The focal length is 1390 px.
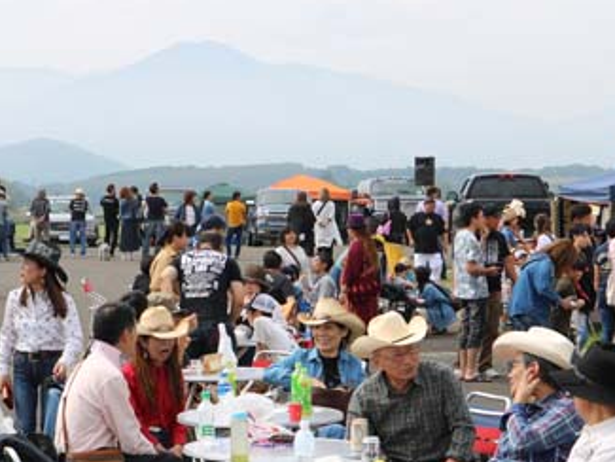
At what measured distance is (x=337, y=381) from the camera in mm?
8846

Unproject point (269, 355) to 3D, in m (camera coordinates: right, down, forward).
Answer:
(-0.32, 1.04, 11.59)

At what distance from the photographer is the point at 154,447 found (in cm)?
731

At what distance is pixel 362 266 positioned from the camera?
1491cm

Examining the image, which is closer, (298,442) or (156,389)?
(298,442)

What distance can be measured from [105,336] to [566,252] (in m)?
8.01

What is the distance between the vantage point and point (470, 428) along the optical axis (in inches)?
270

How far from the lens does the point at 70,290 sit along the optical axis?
2599 centimetres

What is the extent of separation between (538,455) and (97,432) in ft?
7.48

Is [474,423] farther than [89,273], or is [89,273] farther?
[89,273]

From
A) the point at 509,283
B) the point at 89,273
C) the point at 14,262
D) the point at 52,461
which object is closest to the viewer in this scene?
the point at 52,461

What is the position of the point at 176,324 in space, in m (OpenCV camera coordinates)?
(-0.83, 0.60, 8.78)

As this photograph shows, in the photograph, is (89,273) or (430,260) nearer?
(430,260)

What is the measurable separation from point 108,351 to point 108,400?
1.08 ft

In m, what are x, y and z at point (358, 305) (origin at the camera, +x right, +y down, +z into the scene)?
(0.54, 0.80, 14.87)

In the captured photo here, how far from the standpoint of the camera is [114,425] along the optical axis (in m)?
7.17

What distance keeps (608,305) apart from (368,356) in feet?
34.1

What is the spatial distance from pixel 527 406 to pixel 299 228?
67.0ft

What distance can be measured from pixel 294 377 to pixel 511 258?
34.7ft

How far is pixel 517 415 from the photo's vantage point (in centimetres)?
649

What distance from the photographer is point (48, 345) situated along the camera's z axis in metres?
9.41

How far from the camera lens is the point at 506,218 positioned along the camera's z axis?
69.7 feet

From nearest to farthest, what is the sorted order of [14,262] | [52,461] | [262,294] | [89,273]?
[52,461], [262,294], [89,273], [14,262]
